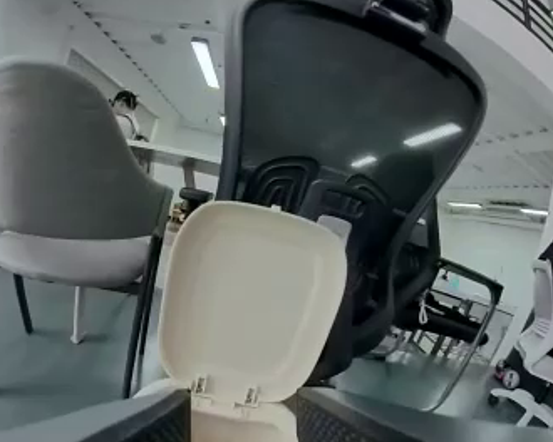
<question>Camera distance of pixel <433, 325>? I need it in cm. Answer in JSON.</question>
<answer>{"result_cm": 80.4}</answer>
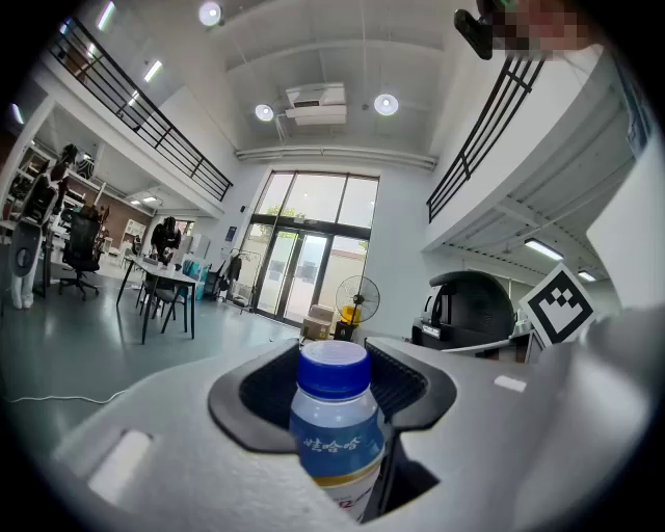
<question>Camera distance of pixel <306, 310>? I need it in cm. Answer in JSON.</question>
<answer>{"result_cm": 374.6}</answer>
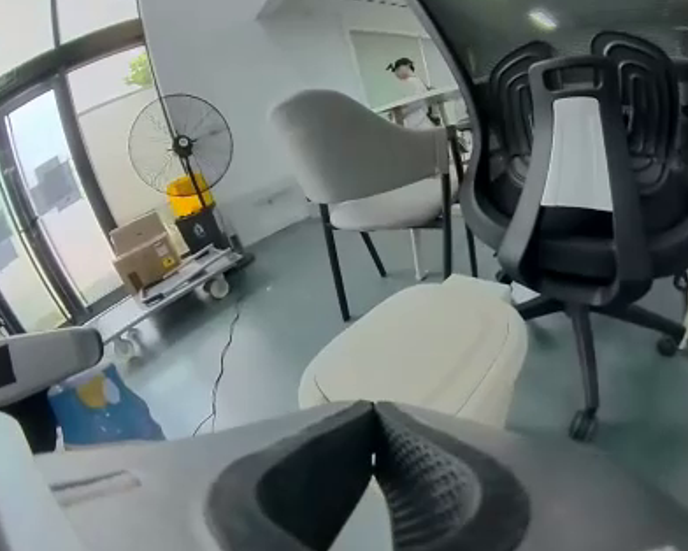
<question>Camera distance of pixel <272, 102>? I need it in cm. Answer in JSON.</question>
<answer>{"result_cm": 270.8}</answer>
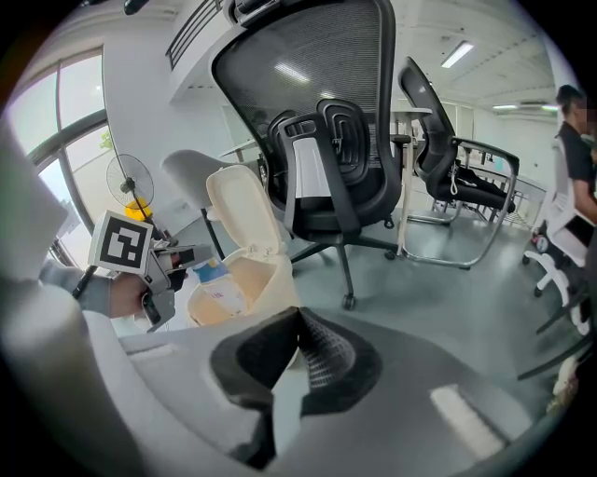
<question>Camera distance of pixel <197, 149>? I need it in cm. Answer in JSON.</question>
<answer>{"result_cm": 231.8}</answer>
